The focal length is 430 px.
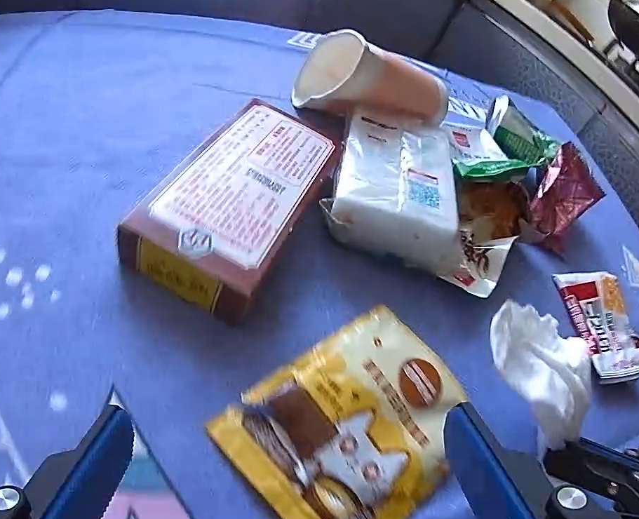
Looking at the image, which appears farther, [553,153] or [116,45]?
[553,153]

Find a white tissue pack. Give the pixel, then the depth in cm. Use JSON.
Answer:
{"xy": [399, 195], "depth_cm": 20.3}

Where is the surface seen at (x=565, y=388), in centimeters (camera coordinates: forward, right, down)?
(15.0, 10.2, 5.1)

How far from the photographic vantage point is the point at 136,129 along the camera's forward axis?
22.0 centimetres

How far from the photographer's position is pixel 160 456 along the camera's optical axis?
130mm

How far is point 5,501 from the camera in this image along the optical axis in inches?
2.26

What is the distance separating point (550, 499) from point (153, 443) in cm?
12.5

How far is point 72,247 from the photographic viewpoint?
6.38 inches

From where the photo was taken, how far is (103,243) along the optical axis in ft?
0.56

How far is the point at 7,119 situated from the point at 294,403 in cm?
22.1

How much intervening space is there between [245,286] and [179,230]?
3.4 centimetres

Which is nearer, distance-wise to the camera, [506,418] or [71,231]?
[71,231]

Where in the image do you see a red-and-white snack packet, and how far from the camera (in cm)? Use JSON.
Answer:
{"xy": [602, 321], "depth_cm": 26.2}

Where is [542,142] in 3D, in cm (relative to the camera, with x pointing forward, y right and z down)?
(31.8, 18.8, -10.1)

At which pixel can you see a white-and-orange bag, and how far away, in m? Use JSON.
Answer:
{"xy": [487, 237], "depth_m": 0.250}

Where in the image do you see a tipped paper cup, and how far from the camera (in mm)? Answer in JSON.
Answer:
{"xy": [364, 79], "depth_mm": 230}

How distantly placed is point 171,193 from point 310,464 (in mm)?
119

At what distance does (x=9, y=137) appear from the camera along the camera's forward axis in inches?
7.21

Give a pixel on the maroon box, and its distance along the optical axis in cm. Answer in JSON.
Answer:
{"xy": [231, 209], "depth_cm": 17.3}

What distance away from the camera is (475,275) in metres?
0.24

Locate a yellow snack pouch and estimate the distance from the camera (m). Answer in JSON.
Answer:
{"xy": [336, 440], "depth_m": 0.150}

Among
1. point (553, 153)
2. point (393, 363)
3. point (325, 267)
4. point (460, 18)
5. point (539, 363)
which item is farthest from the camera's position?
point (460, 18)

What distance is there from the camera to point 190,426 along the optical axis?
14.1 cm
